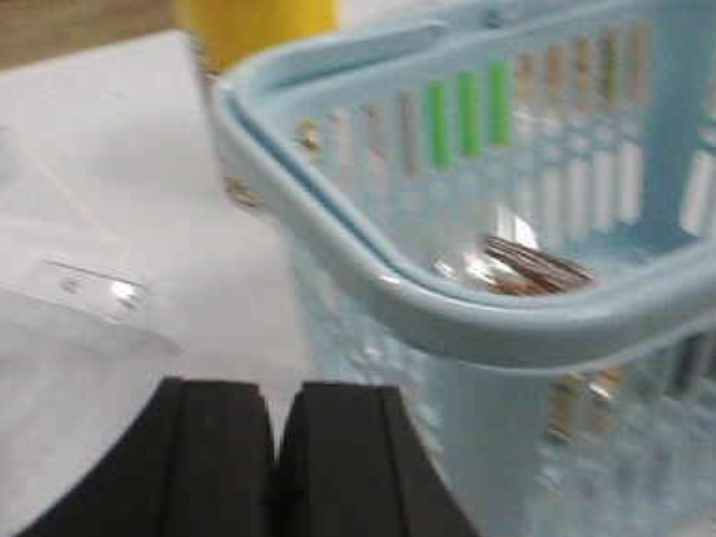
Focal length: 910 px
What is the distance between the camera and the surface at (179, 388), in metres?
Somewhere near 0.109m.
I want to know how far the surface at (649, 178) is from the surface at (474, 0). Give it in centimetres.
It comes to 17.6cm.
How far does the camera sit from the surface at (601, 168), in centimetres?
The surface at (601, 168) sits about 56.5cm away.
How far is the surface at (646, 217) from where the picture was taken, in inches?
Approximately 23.3in.
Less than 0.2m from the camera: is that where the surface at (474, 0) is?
no
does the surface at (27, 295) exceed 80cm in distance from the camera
no
